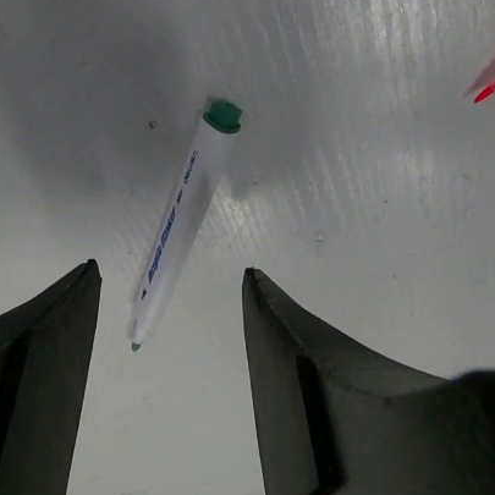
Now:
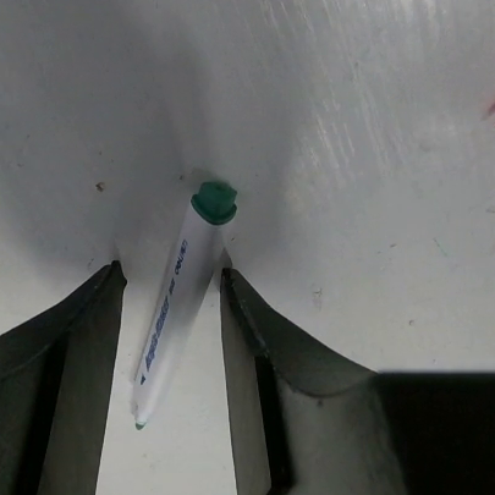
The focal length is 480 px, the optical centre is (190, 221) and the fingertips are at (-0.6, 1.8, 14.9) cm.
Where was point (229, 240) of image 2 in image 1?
[241, 173]
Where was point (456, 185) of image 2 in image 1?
[440, 150]
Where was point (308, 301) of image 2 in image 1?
[312, 248]
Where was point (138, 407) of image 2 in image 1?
[137, 323]
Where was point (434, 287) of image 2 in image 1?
[416, 244]
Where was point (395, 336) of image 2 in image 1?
[381, 289]
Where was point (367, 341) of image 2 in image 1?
[357, 292]
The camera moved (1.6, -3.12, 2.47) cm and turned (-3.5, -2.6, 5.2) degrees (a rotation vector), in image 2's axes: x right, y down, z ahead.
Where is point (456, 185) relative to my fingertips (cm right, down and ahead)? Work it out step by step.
In image 1: (440, 150)
Lens distortion: small
Without the rotation = (440, 150) rotated by (3.5, 2.6, -5.2) degrees = (463, 93)
Parallax in y = 93 − 185 = -92 px
Pixels from centre = 93 − 221 = -128 px
Depth = (focal length × move down − pixels from centre × move ahead) / parallax = (480 × (-3.12) − (-128) × 2.47) / (-92) = (-1497.6 − (-316.16)) / (-92) = -1181.44 / (-92) = 12.8 cm
Right of the camera = (x − centre x) × depth / focal length = (456 − 190) × 12.8 / 480 = 7.1 cm
Down from the camera = (y − centre y) × depth / focal length = (185 − 221) × 12.8 / 480 = -1.0 cm
From the fingertips = (right, down, depth) − fingertips = (7.1, -1.0, 12.8) − (-0.6, 1.8, 14.9) = (7.7, -2.8, -2.1) cm
Is that point where the fingertips would close? no
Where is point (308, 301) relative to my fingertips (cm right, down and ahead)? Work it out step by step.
In image 1: (312, 248)
Lens distortion: small
Without the rotation = (312, 248) rotated by (3.5, 2.6, -5.2) degrees = (336, 207)
Parallax in y = 207 − 301 = -94 px
Pixels from centre = 207 − 221 = -14 px
Depth = (focal length × move down − pixels from centre × move ahead) / parallax = (480 × (-3.12) − (-14) × 2.47) / (-94) = (-1497.6 − (-34.58)) / (-94) = -1463.02 / (-94) = 15.6 cm
Right of the camera = (x − centre x) × depth / focal length = (308 − 190) × 15.6 / 480 = 3.8 cm
Down from the camera = (y − centre y) × depth / focal length = (301 − 221) × 15.6 / 480 = 2.6 cm
From the fingertips = (right, down, depth) − fingertips = (3.8, 2.6, 15.6) − (-0.6, 1.8, 14.9) = (4.4, 0.8, 0.7) cm
Is that point where the fingertips would close? maybe
